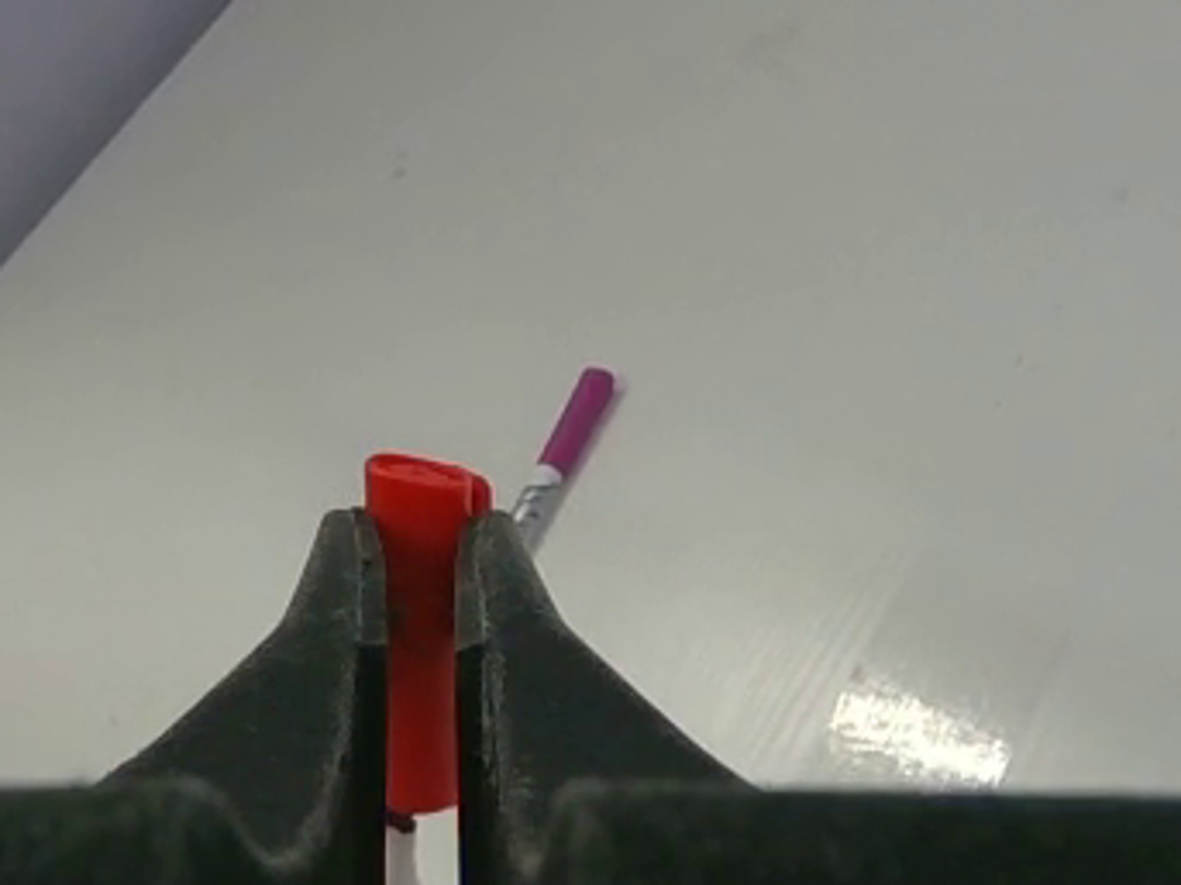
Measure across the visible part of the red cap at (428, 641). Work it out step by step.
Physical span ≈ 3.5 cm
Opposite edges: (428, 463), (428, 810)
Span in pixels = 810 − 463 = 347 px
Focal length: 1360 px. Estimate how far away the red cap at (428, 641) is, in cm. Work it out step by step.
Distance from the camera = focal length × physical span / span in pixels = 1360 × 3.5 / 347 = 13.7 cm
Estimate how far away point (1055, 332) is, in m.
0.414
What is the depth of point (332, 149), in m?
0.661
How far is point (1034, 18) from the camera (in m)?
0.497
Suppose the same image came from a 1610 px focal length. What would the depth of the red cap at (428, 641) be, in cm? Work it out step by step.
Distance from the camera = focal length × physical span / span in pixels = 1610 × 3.5 / 347 = 16.2 cm
